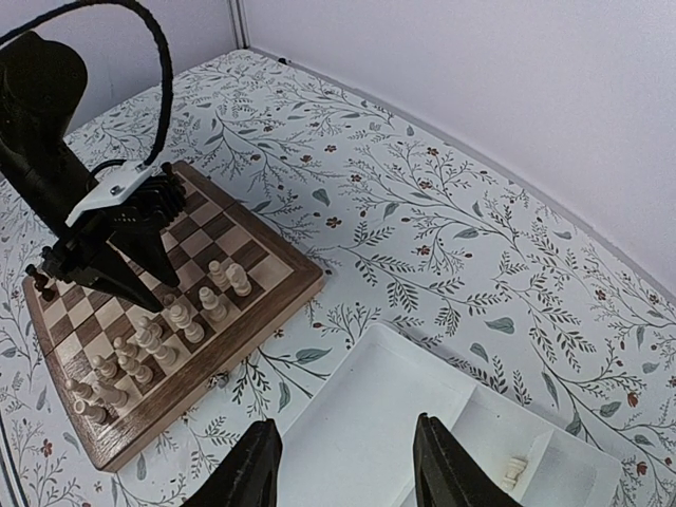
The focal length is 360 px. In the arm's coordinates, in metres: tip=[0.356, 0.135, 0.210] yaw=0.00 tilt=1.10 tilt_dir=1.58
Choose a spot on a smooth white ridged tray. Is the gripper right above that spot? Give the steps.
Smooth white ridged tray: pixel (349, 444)
Spot straight below the gripper: (346, 470)
Offset right in the image: about 0.003 m
Offset up in the image: about 0.022 m
Image right, in the arm's axes = (cos(yaw), sin(yaw)) = (cos(0.00), sin(0.00)) = (1.000, 0.000)
Image up, in the arm's axes = (-sin(yaw), cos(yaw)) = (0.000, 1.000)
Move = offset right * image right + offset up * image up = 0.003 * (1.000, 0.000) + 0.022 * (0.000, 1.000) = (0.003, 0.022) m
Target = tip + move = (0.356, 0.135) + (0.003, 0.022) = (0.359, 0.157) m
Length of the move = sqrt(0.003^2 + 0.022^2) = 0.022 m
Lined up (within 0.02 m)? 0.022 >= 0.02, so no
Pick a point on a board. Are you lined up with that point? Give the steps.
Board: pixel (78, 324)
Spot straight below the gripper: (346, 470)
Offset right in the image: about -0.280 m
Offset up in the image: about 0.114 m
Image right, in the arm's axes = (cos(yaw), sin(yaw)) = (cos(0.00), sin(0.00)) = (1.000, 0.000)
Image up, in the arm's axes = (-sin(yaw), cos(yaw)) = (0.000, 1.000)
Move = offset right * image right + offset up * image up = -0.280 * (1.000, 0.000) + 0.114 * (0.000, 1.000) = (-0.280, 0.114) m
Target = tip + move = (0.356, 0.135) + (-0.280, 0.114) = (0.076, 0.249) m
Length of the move = sqrt((-0.280)^2 + 0.114^2) = 0.302 m
Lined up (within 0.02 m)? 0.302 >= 0.02, so no
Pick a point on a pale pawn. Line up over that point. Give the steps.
Pale pawn: pixel (236, 274)
Spot straight below the gripper: (346, 470)
Offset right in the image: about -0.092 m
Offset up in the image: about 0.154 m
Image right, in the arm's axes = (cos(yaw), sin(yaw)) = (cos(0.00), sin(0.00)) = (1.000, 0.000)
Image up, in the arm's axes = (-sin(yaw), cos(yaw)) = (0.000, 1.000)
Move = offset right * image right + offset up * image up = -0.092 * (1.000, 0.000) + 0.154 * (0.000, 1.000) = (-0.092, 0.154) m
Target = tip + move = (0.356, 0.135) + (-0.092, 0.154) = (0.264, 0.289) m
Length of the move = sqrt((-0.092)^2 + 0.154^2) = 0.179 m
Lined up before moving (within 0.02 m)? 0.179 >= 0.02, so no
